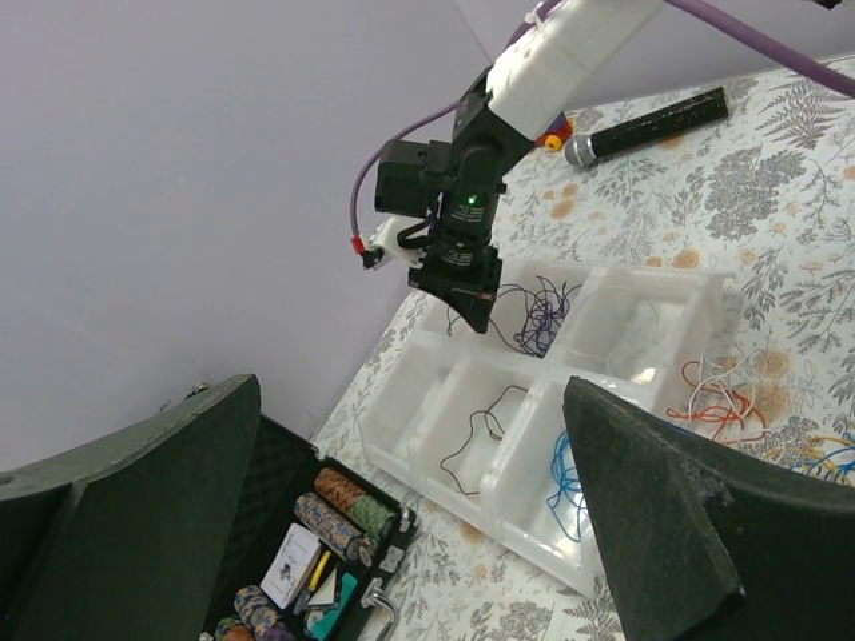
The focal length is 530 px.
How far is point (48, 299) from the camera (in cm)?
64.2
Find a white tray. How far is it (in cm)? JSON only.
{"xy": [639, 321], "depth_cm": 62.0}
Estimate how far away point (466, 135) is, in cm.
45.4
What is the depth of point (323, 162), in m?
0.843
